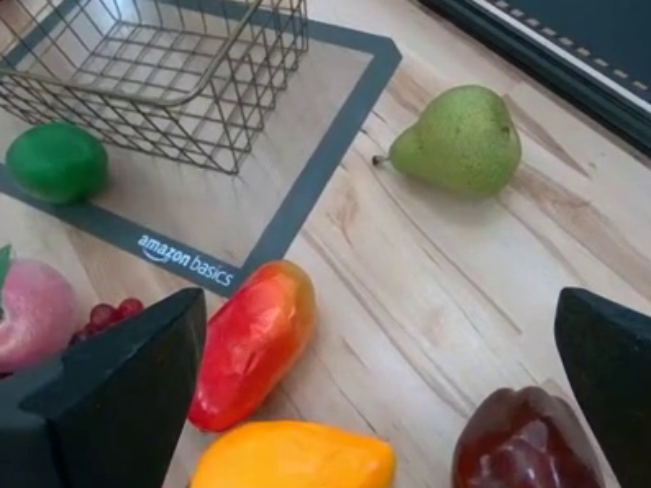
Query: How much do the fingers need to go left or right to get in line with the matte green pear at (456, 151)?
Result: Right 3 in
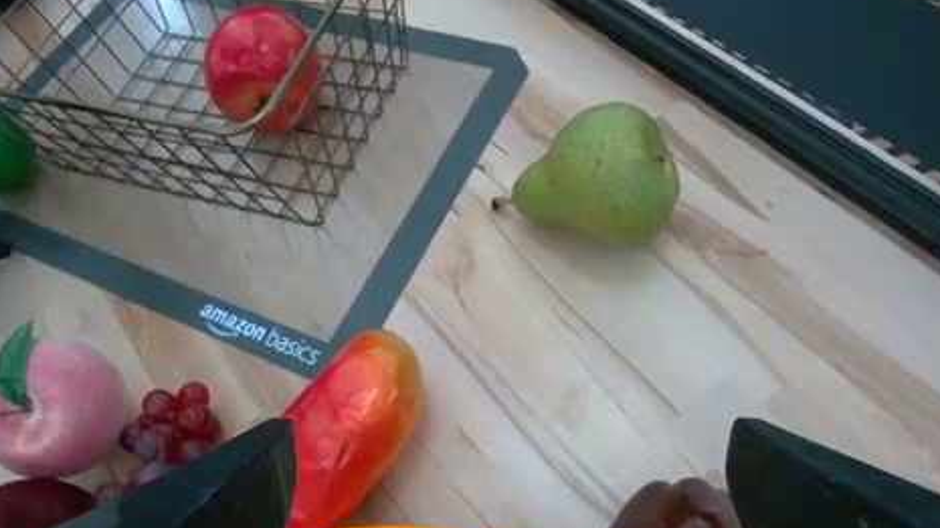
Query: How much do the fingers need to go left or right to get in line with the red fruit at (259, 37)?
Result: Left 5 in
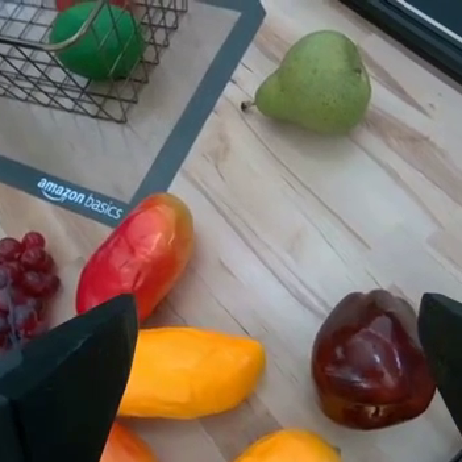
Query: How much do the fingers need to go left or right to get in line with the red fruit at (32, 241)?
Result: Left 7 in
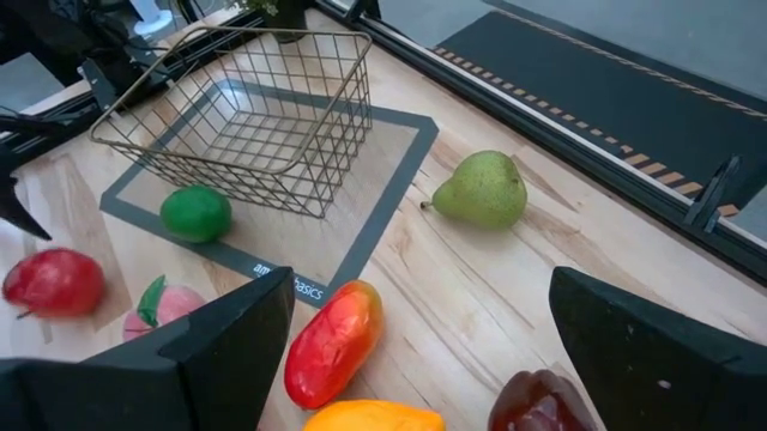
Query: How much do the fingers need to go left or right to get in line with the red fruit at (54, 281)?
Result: Left 14 in
